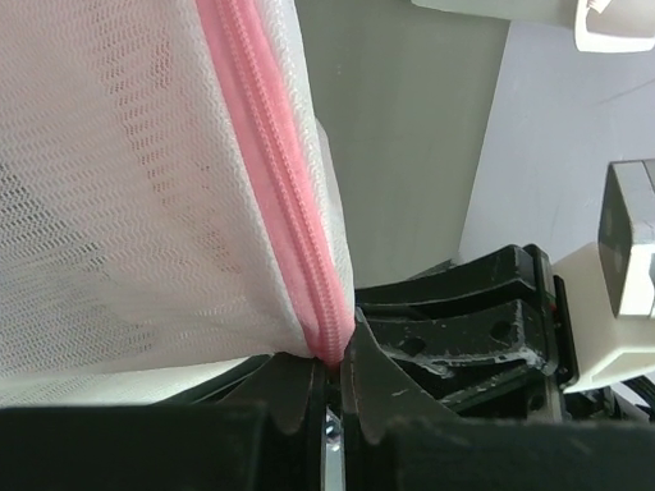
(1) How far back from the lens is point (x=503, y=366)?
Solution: 17.3 cm.
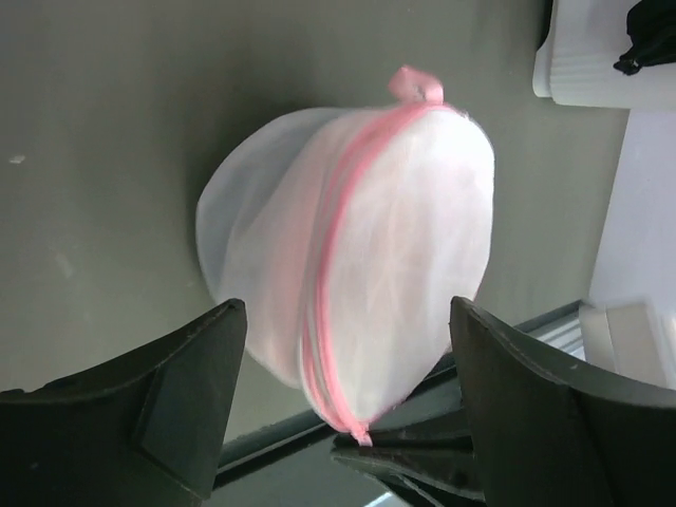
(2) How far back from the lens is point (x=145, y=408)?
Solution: 7.7 cm.
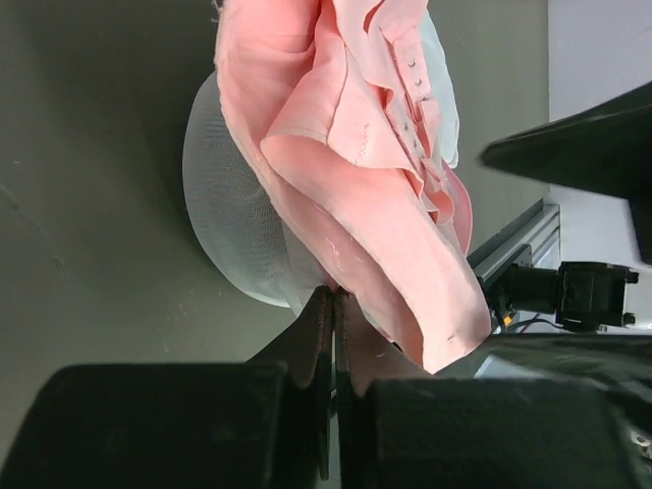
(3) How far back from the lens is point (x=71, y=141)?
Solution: 16.4 cm.
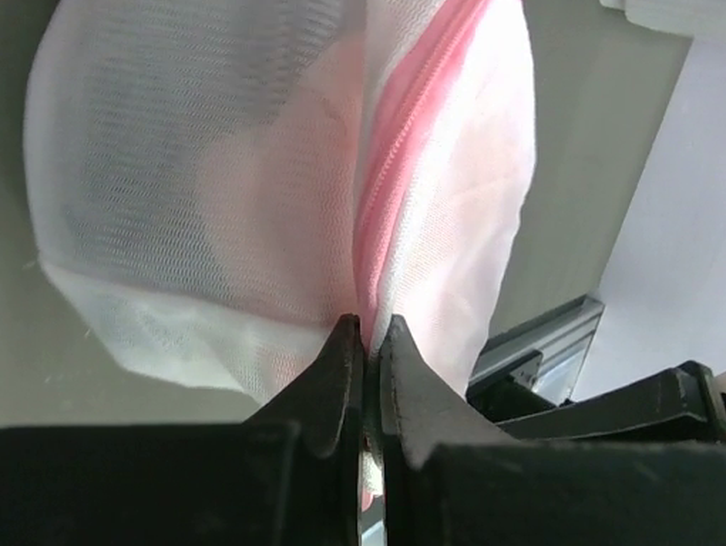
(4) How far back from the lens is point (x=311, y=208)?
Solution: 14.1 cm.
